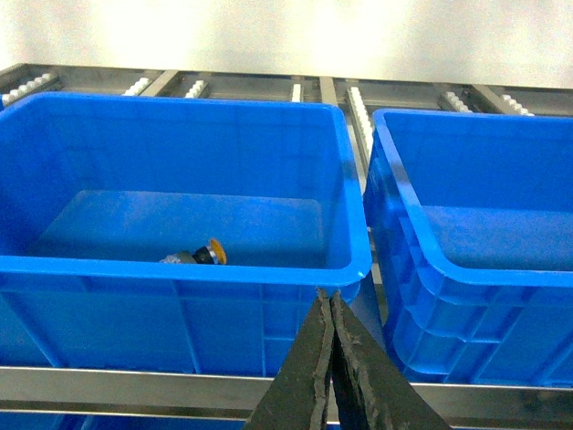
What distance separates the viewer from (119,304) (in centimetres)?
28.6

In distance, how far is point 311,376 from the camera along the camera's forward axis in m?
0.069

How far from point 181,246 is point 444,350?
35.5 cm

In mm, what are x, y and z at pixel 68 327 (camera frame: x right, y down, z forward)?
(-183, 95, 309)

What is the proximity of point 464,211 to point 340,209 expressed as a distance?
335mm

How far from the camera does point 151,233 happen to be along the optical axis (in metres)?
0.534

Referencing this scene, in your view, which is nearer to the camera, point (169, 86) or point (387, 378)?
point (387, 378)

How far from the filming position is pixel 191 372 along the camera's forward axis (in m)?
0.348

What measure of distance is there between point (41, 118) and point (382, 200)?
0.472 meters

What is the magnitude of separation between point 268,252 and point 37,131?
0.357 m

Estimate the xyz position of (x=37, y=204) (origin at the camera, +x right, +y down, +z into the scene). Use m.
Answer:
(-0.346, -0.014, 0.516)

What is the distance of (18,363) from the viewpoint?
34.8 cm

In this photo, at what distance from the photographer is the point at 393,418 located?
60 millimetres

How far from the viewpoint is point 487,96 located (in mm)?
994

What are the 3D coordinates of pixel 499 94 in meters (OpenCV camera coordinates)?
(0.623, -0.353, 1.065)

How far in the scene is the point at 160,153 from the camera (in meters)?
0.557

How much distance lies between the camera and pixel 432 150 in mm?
540

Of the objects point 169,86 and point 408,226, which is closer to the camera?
point 408,226

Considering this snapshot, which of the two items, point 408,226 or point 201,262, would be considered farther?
point 201,262

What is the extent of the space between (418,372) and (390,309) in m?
0.067

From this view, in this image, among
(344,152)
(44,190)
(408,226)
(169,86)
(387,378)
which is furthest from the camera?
(169,86)

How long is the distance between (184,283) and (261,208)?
31.7cm

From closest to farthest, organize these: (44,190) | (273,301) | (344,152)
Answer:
(273,301), (344,152), (44,190)
